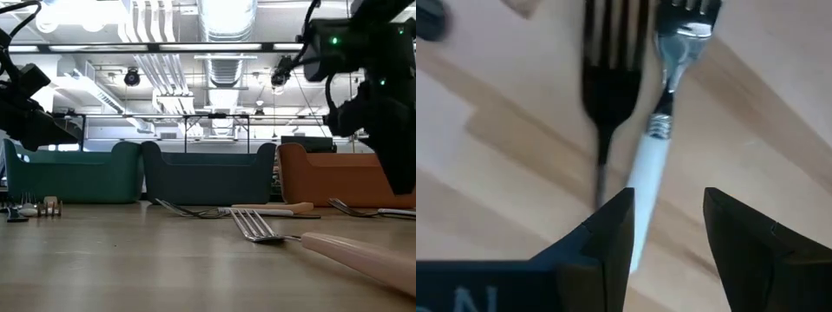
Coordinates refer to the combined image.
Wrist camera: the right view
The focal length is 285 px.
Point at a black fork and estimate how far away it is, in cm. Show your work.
Location: (605, 82)
Opposite edges: (583, 102), (636, 105)
Span in pixels = sqrt((636 - 583)**2 + (105 - 102)**2) = 53 px
Real span ~ 2.3 cm
Distance from the camera = focal length * real span / span in pixels = 285 * 2.3 / 53 = 12.4 cm
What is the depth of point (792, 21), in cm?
11.4
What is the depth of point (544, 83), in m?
0.120
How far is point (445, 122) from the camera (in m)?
0.125
